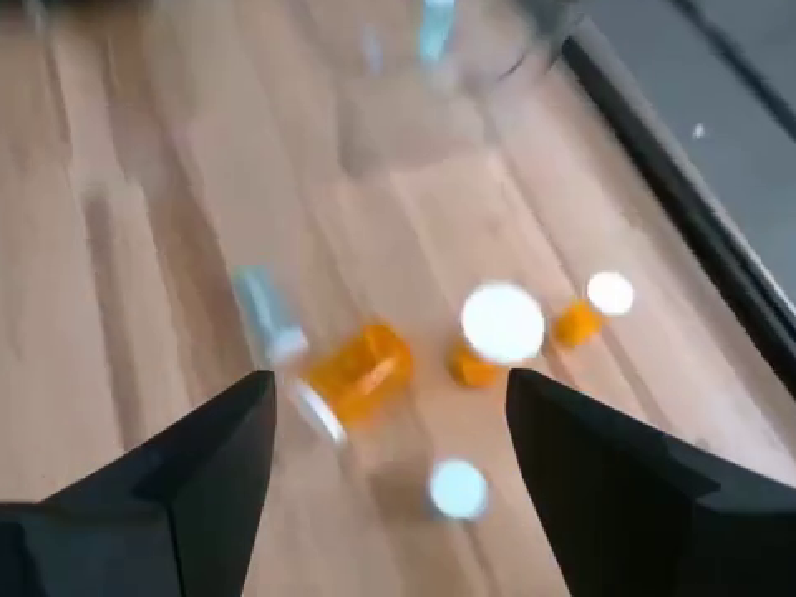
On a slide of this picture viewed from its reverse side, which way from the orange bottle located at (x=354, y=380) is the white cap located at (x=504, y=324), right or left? left
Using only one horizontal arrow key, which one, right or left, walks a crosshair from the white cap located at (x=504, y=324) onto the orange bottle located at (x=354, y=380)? left
